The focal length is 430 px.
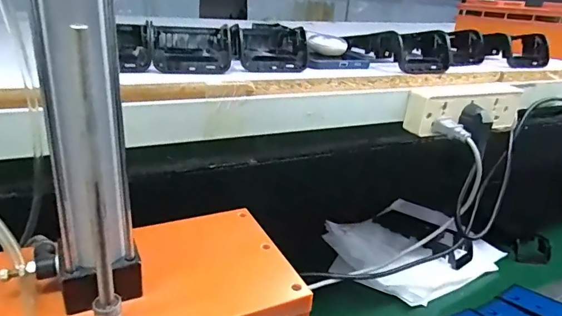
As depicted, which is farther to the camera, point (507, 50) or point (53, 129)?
point (507, 50)

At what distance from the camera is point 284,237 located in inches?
61.47

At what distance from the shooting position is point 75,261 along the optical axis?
0.253 m

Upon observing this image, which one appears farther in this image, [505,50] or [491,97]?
[505,50]

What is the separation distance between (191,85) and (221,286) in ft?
0.612

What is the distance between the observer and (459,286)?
86.0 centimetres

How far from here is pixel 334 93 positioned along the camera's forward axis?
46.6 cm

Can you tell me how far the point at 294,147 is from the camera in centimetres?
149.7

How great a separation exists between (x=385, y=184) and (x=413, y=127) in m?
1.091

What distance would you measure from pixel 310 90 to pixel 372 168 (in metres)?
1.164

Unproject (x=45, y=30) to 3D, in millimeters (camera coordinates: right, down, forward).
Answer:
(-112, -61, 203)

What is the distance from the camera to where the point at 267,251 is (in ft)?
1.086

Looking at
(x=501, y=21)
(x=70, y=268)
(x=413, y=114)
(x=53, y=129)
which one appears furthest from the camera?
(x=501, y=21)

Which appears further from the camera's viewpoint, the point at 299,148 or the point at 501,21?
the point at 299,148

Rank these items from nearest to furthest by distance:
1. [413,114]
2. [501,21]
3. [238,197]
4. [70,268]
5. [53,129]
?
[53,129]
[70,268]
[413,114]
[501,21]
[238,197]

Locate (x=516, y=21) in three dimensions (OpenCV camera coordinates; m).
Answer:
(0.449, -0.259, 0.812)

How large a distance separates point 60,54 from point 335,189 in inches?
55.53

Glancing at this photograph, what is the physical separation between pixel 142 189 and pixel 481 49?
995 mm

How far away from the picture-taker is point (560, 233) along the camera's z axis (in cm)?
114.1

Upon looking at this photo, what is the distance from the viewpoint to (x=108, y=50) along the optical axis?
0.217 m

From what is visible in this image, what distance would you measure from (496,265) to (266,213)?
79.1cm

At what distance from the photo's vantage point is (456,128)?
0.487 metres

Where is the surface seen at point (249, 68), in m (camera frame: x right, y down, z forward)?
(-0.034, -0.097, 0.465)
